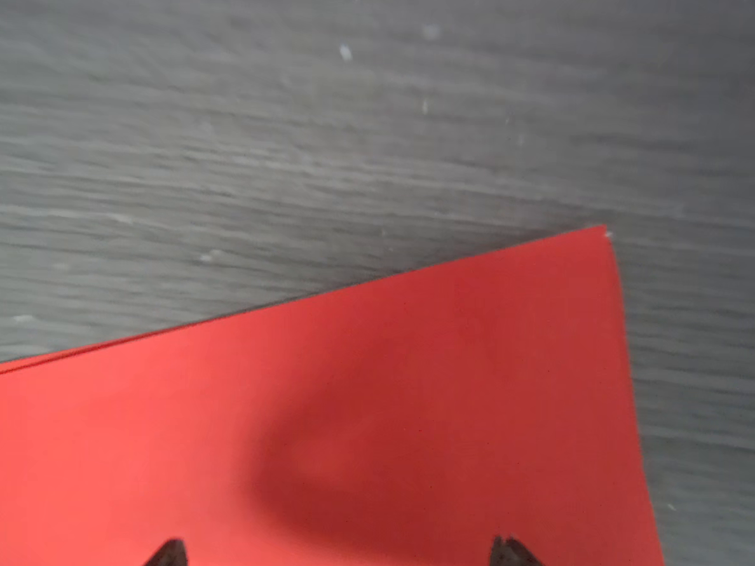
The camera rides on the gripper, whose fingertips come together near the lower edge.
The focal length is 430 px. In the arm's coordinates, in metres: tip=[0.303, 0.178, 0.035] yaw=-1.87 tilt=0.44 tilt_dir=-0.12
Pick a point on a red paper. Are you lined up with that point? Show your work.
Red paper: at (341, 433)
Where the gripper would land: (360, 513)
Offset right in the picture ≈ -0.006 m
Offset up in the picture ≈ 0.021 m
Picture right, in the arm's axes = (cos(yaw), sin(yaw)) = (cos(-1.87), sin(-1.87)) = (-0.295, -0.956)
Picture up, in the arm's axes = (-sin(yaw), cos(yaw)) = (0.956, -0.295)
Move = offset right × picture right + offset up × picture up = -0.006 × (-0.295, -0.956) + 0.021 × (0.956, -0.295) = (0.022, 0.000) m
New position = tip + move = (0.303, 0.178) + (0.022, 0.000) = (0.325, 0.178) m
Length of the move = √(0.022² + 0.000²) = 0.022 m
Lined up (within 0.02 m)? 0.022 ≥ 0.02, so no
